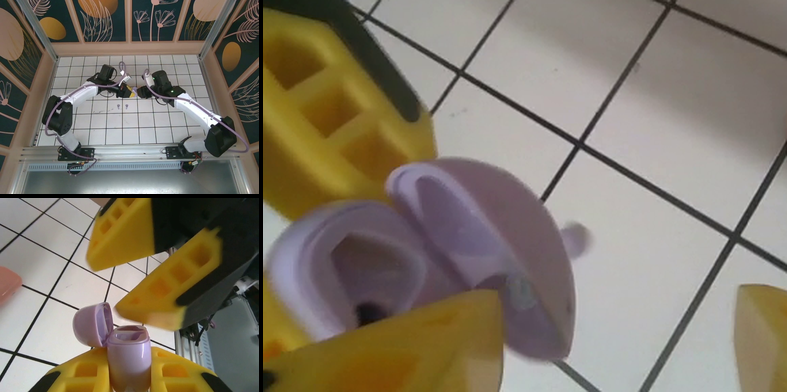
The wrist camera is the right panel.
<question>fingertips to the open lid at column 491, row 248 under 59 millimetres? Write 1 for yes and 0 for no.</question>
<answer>1</answer>
